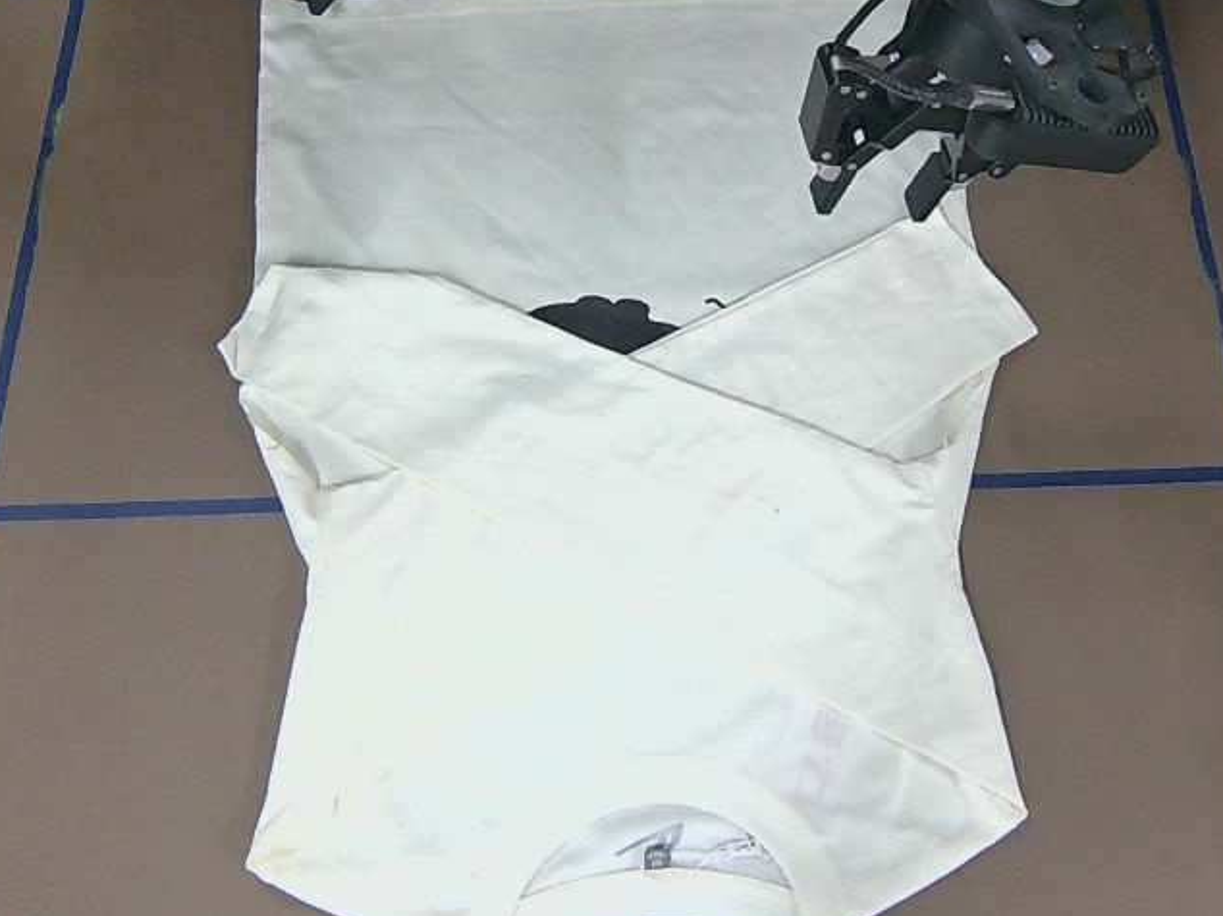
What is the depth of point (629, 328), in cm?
87.9
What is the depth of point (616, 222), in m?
0.915
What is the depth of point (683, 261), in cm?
90.1
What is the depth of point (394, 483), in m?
0.820
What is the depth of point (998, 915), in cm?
74.5
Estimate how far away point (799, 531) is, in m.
0.824
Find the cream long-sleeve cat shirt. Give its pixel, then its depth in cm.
(618, 535), 81.6 cm
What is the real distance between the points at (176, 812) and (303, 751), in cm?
7.9
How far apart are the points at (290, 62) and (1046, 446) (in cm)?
58.7
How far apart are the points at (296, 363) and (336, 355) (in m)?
0.025
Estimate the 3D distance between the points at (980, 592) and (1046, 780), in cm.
11.3
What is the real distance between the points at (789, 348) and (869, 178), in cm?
14.2
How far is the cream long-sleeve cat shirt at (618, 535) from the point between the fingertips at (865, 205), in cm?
25.5
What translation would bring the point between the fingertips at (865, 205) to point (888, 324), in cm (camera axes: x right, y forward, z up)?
3.1, 14.9, -6.7
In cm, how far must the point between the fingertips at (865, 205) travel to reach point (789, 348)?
16.6
